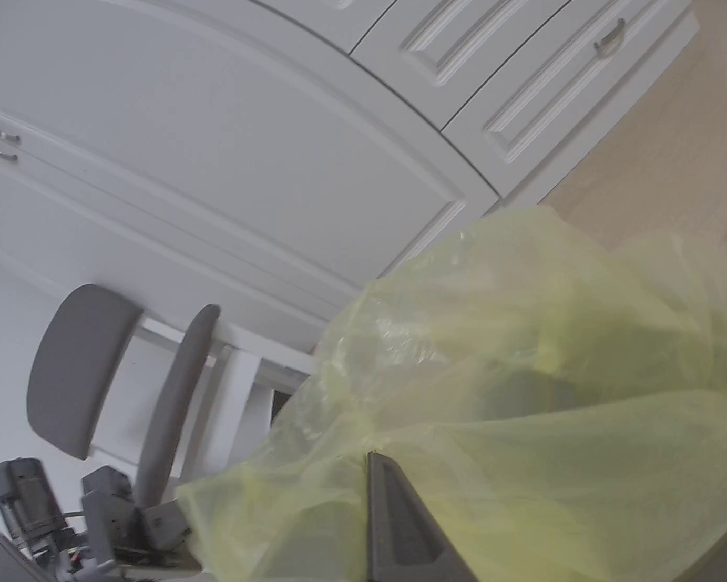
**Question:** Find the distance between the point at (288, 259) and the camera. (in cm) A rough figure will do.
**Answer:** 53 cm from the camera.

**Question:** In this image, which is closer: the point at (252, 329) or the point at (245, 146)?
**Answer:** Closer: the point at (245, 146)

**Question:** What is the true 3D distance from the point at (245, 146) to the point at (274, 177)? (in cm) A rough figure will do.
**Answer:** About 7 cm.

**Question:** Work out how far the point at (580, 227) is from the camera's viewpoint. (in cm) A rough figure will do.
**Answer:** Close to 40 cm.

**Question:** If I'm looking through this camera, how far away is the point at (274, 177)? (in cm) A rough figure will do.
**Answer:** Roughly 43 cm.

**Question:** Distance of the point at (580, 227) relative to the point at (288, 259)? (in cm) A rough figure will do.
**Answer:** About 55 cm.

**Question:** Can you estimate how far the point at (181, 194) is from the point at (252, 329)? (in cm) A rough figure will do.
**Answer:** approx 35 cm

